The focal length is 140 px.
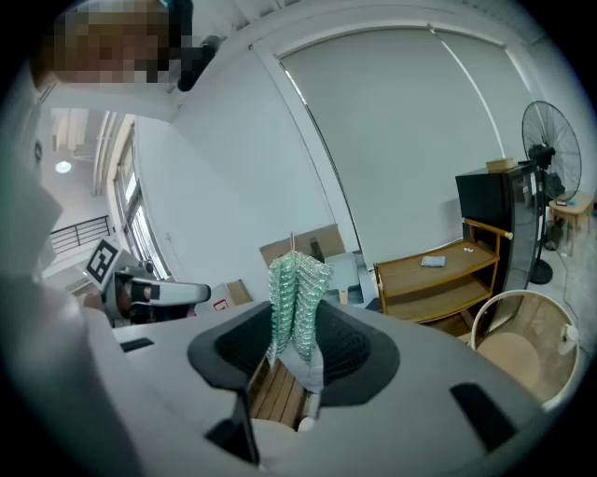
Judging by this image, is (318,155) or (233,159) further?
(233,159)

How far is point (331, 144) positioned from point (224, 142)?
84.9 centimetres

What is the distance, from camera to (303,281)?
105 millimetres

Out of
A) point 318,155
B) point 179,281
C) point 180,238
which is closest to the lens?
point 318,155

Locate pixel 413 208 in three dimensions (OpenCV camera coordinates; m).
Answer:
(0.876, -0.195, 0.873)

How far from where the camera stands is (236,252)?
3.773ft

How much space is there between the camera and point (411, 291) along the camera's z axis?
0.518 metres

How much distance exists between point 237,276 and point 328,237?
898 millimetres

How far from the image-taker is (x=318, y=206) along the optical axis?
2.924ft

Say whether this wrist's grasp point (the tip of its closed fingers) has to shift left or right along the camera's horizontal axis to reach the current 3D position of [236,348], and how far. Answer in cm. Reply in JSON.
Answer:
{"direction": "left", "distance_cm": 2.5}

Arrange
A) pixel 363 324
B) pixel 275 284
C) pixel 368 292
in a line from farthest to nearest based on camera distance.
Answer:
1. pixel 368 292
2. pixel 275 284
3. pixel 363 324

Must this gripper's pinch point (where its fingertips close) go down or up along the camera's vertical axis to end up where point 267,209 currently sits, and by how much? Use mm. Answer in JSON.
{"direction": "up", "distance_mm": 232}

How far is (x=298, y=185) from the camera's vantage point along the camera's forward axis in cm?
89.4

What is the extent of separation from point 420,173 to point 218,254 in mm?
1812

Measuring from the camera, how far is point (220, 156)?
38.89 inches

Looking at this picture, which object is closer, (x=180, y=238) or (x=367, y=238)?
(x=367, y=238)

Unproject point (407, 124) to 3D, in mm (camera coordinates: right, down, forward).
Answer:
(820, -819, 725)

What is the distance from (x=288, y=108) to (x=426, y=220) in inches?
51.55

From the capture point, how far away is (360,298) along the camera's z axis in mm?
547

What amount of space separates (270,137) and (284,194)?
42.0 centimetres

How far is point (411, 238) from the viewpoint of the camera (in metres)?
0.927

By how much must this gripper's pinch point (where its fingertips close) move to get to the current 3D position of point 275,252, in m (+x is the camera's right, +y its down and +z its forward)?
(-0.151, 0.086, 0.922)

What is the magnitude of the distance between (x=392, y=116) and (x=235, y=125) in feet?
3.943

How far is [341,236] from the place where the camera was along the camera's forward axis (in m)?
0.871

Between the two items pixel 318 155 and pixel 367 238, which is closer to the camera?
pixel 318 155

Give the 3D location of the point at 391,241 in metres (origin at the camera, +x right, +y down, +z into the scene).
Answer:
(0.734, 0.060, 0.977)

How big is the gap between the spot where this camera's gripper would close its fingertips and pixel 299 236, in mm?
836
